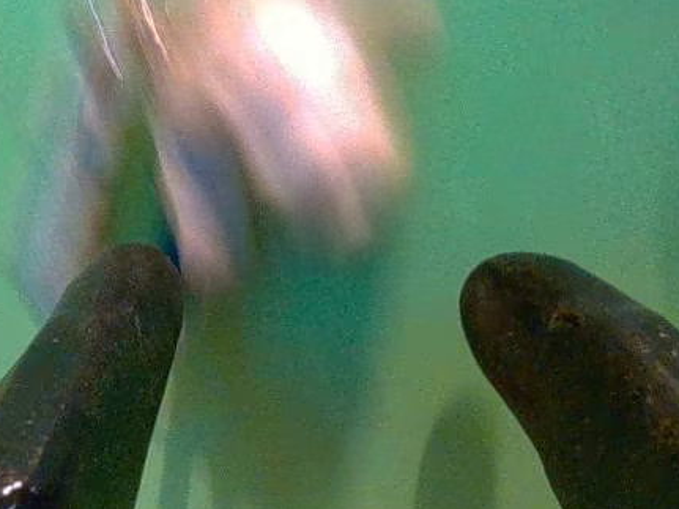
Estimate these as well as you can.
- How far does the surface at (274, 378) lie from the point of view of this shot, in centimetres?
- 13.0cm
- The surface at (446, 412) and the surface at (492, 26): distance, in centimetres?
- 7.0cm
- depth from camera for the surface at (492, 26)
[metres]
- 0.098m
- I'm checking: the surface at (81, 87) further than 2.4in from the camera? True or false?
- true
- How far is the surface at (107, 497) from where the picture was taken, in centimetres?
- 6.7cm
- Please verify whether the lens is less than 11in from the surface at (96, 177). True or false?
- true
